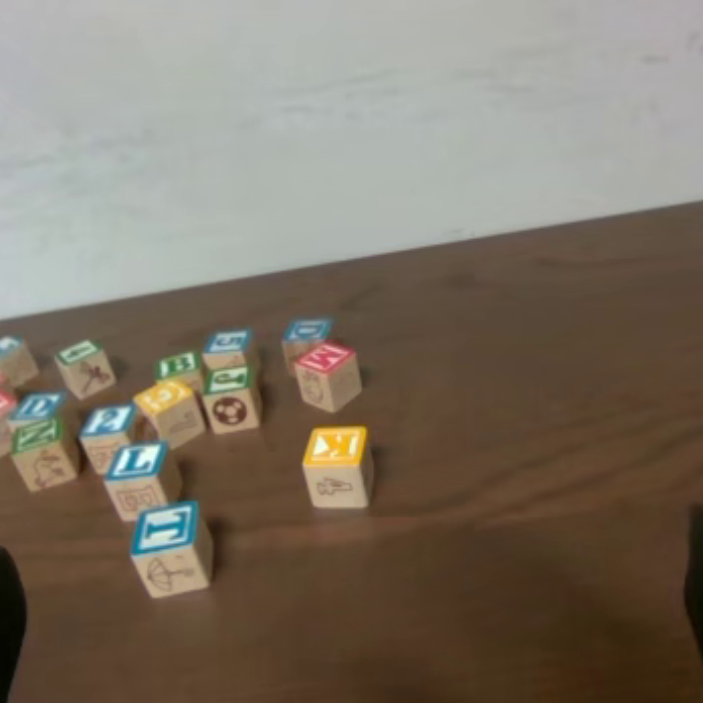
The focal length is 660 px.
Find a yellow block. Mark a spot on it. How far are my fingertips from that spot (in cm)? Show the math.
Where the fingertips would meet: pixel (337, 601), depth ≈ 9.5 cm
Yellow block: pixel (338, 443), depth ≈ 34.0 cm
Forward = object depth - fingertip depth = 34.0 - 9.5 = 24.5 cm
Right of the fingertips ≈ 0.0 cm
Down from the fingertips ≈ 0.8 cm
Total distance = √(forward² + right² + down²) = √(24.5² + 0.0² + 0.8²) = 24.5 cm
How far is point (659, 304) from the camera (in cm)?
46.4
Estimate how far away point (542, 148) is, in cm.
58.2
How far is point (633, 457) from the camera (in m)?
0.339
